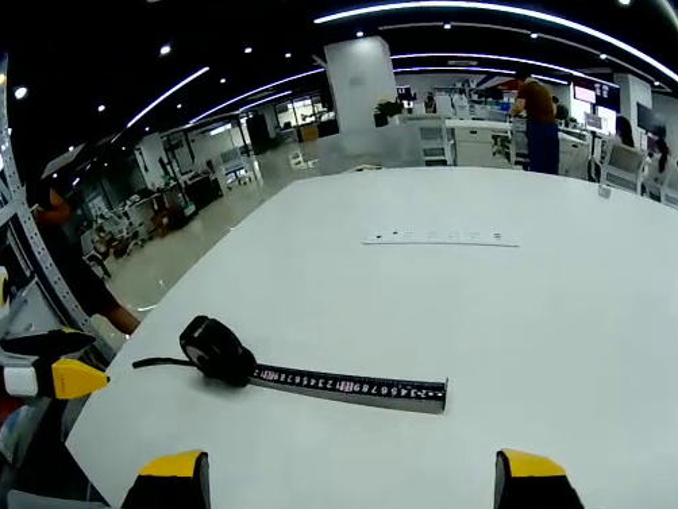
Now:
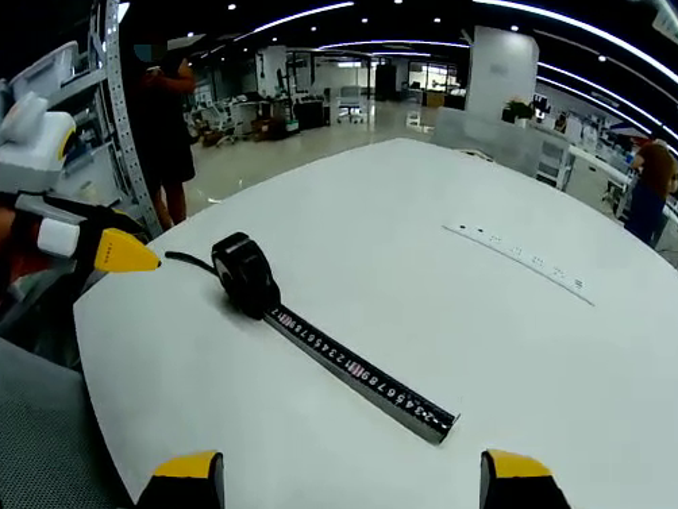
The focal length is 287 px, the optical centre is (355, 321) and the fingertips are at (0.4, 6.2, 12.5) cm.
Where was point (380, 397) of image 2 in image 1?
[376, 398]
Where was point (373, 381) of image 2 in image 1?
[365, 388]
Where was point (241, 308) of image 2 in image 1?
[225, 382]
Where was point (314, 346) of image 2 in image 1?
[302, 385]
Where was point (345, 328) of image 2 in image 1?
[321, 360]
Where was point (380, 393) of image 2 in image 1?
[375, 395]
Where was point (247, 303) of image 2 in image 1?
[229, 375]
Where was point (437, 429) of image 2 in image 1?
[436, 399]
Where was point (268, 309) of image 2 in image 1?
[249, 373]
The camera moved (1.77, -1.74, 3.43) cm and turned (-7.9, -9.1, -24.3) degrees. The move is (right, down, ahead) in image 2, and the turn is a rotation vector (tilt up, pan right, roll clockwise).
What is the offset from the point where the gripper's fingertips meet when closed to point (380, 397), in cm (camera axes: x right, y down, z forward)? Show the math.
Match in image 1: (376, 398)
Lens distortion: small
With the camera's turn undone = (376, 398) rotated by (7.9, 9.1, 24.3) degrees = (395, 370)
Shift in y = 370 - 397 = -27 px
Pixels from centre = 370 - 321 = 49 px
Depth = (focal length * move down - pixels from centre * move ahead) / shift = (287 * (-1.74) - 49 * 3.43) / (-27) = (-499.38 - 168.07) / (-27) = -667.45 / (-27) = 24.7 cm
Right of the camera: about 2.2 cm
Down from the camera: about 6.8 cm
Offset = (right, down, depth) - fingertips = (2.2, 6.8, 24.7) - (0.4, 6.2, 12.5) = (1.8, 0.6, 12.2) cm
Between the fingers? no
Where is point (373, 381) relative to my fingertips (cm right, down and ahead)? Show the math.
Match in image 1: (365, 388)
Lens distortion: small
With the camera's turn undone = (365, 388) rotated by (7.9, 9.1, 24.3) degrees = (389, 357)
Shift in y = 357 - 381 = -24 px
Pixels from centre = 357 - 321 = 36 px
Depth = (focal length * move down - pixels from centre * move ahead) / shift = (287 * (-1.74) - 36 * 3.43) / (-24) = (-499.38 - 123.48) / (-24) = -622.86 / (-24) = 26.0 cm
Right of the camera = (x - centre x) * depth / focal length = (373 - 355) * 26.0 / 287 = 1.6 cm
Down from the camera = (y - centre y) * depth / focal length = (381 - 321) * 26.0 / 287 = 5.4 cm
Offset = (right, down, depth) - fingertips = (1.6, 5.4, 26.0) - (0.4, 6.2, 12.5) = (1.2, -0.8, 13.5) cm
Between the fingers? no
